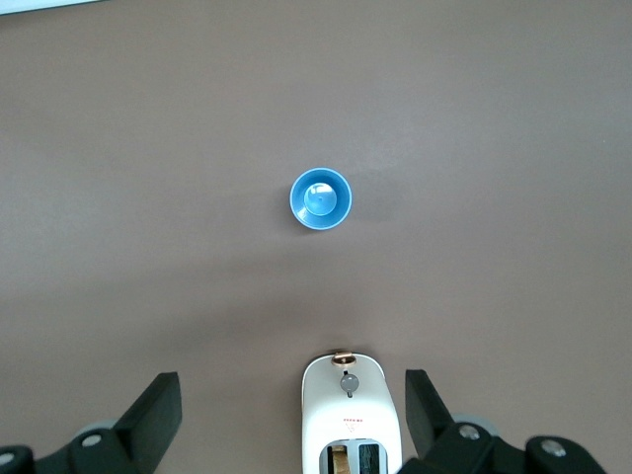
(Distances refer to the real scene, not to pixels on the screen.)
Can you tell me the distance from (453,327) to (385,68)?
1.415ft

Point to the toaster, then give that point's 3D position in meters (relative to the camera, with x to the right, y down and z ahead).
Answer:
(353, 416), at (0.043, 0.223, 0.477)

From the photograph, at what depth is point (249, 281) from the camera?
2.062 ft

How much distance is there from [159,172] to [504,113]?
21.78 inches

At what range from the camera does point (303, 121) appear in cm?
60.1

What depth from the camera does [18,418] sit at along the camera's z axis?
2.161ft

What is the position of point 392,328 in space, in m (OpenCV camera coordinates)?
(0.123, 0.150, 0.636)

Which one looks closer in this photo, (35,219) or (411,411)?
(411,411)

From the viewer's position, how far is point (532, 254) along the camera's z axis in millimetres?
619

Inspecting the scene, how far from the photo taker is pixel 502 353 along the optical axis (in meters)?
0.639

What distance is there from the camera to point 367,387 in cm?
52.0

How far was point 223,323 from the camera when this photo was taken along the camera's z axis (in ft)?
2.088

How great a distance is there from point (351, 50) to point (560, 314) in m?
0.547

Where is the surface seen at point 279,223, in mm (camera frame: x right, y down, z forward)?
(-62, -24, 618)

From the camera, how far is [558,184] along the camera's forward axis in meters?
0.606

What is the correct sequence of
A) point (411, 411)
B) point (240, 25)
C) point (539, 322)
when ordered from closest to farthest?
1. point (411, 411)
2. point (240, 25)
3. point (539, 322)

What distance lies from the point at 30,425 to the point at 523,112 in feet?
3.211

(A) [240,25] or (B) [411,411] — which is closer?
(B) [411,411]
